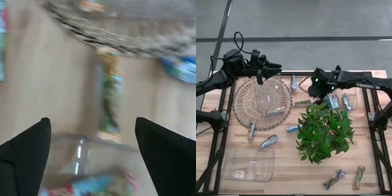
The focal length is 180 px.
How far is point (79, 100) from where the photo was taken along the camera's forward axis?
0.253 metres

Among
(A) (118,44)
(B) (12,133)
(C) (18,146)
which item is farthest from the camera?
(A) (118,44)

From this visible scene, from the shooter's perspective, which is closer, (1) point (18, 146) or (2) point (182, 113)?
(1) point (18, 146)

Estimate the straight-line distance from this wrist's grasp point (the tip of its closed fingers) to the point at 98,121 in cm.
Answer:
14.0

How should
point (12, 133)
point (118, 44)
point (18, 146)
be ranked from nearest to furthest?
point (18, 146) < point (12, 133) < point (118, 44)

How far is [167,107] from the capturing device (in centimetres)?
27.8

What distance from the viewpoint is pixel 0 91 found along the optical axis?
0.759 ft

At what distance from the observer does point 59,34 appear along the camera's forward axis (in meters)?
0.259

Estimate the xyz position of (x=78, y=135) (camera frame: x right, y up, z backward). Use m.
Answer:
(-0.027, -0.052, -0.246)

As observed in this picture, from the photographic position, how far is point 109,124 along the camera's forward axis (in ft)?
0.781

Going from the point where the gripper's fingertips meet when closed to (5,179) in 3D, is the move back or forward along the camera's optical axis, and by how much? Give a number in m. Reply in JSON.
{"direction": "back", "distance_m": 0.059}

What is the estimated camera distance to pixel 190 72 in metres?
0.268

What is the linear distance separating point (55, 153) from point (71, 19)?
0.639ft

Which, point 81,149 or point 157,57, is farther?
point 157,57

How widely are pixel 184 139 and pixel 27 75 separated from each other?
0.217 meters

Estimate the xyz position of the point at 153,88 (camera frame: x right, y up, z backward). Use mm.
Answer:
(83, 15, -278)

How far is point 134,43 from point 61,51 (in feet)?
0.366

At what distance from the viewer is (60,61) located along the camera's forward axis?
25.4cm

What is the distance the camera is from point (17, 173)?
58mm

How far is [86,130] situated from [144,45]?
0.511 feet

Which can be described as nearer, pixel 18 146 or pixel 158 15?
pixel 18 146

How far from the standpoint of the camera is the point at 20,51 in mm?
244

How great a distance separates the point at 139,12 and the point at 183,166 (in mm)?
268

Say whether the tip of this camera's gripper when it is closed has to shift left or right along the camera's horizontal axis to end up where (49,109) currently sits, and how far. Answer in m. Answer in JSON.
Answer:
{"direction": "left", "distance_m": 0.067}

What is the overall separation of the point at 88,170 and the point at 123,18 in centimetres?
23.0

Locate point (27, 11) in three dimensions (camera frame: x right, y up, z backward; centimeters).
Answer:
(-10.6, 12.8, -25.3)

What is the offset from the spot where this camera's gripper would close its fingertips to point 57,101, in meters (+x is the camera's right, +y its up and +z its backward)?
(-0.056, 0.013, -0.136)
